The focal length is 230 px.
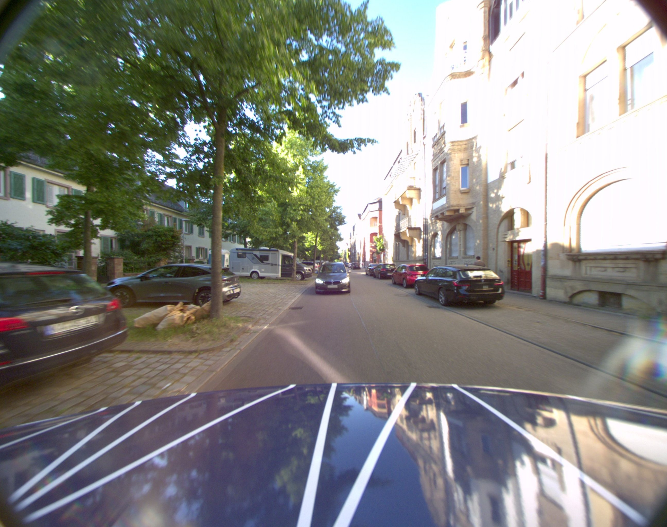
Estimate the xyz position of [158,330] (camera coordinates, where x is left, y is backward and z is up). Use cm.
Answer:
(357, -474, -131)

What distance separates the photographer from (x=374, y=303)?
9397 mm

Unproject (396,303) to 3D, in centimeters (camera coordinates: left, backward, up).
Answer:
(-251, -955, -151)

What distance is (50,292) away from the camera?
2.78m

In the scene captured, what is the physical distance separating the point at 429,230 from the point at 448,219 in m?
4.93

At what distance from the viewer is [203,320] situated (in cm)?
575

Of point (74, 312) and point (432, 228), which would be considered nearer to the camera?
point (74, 312)

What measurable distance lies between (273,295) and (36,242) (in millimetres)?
10240

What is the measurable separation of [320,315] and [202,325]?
3.36 metres

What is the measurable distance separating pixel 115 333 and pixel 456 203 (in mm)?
14281

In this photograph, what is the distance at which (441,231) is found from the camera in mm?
17150

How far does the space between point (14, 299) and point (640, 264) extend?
38.5 feet

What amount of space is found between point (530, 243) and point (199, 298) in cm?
1293

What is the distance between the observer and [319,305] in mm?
9330

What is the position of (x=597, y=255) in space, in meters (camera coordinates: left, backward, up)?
(-8.04, -7.19, 0.34)

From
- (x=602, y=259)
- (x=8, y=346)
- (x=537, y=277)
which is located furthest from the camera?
(x=537, y=277)

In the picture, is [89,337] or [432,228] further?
[432,228]

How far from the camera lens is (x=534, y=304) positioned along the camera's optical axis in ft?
27.8

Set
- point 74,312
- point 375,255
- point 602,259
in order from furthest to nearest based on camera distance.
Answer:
point 375,255, point 602,259, point 74,312

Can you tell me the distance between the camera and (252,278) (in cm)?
1943

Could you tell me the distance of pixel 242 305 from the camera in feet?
29.4

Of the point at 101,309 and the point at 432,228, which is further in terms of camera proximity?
the point at 432,228

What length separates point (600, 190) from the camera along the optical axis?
274 inches
